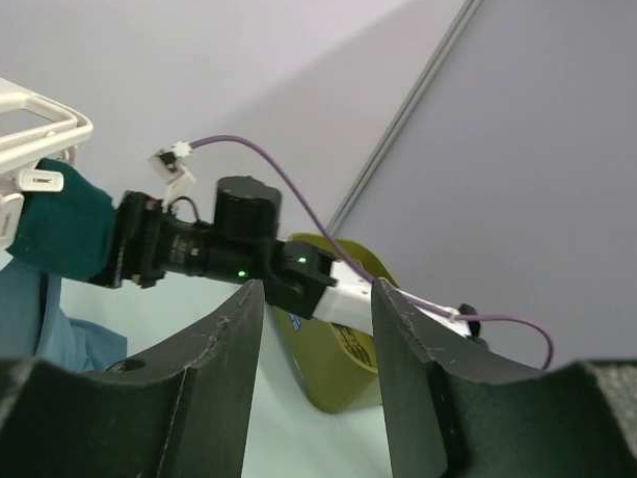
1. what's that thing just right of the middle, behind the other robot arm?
it's an olive green bin or tub.
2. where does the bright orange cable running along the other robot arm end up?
that cable is purple, not orange
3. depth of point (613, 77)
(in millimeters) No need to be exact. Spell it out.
eight hundred one millimetres
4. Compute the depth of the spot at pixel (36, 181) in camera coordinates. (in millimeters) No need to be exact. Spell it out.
three hundred two millimetres
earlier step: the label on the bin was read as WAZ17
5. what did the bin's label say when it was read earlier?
it was read as WAZ17.
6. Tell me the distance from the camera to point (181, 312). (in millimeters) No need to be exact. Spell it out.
eight hundred eight millimetres
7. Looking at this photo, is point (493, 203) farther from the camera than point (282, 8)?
yes
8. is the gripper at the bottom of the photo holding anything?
no, its black fingers are open with nothing between them.
